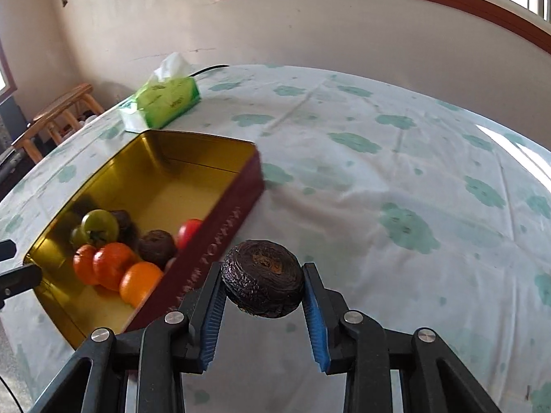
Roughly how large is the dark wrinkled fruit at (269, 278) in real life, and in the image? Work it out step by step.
Real span ≈ 3.4 cm
Edges: (221, 277), (303, 280)
Span in pixels = sqrt((303 - 221)^2 + (280 - 277)^2) = 82 px
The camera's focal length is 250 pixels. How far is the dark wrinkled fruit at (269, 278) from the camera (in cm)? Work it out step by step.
Depth = focal length * real span / span in pixels = 250 * 3.4 / 82 = 10.4 cm
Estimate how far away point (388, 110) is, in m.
0.356
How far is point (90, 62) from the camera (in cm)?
159.1
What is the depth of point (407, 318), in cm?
15.3
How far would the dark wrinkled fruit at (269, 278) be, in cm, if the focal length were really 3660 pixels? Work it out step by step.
Depth = focal length * real span / span in pixels = 3660 * 3.4 / 82 = 151.8 cm
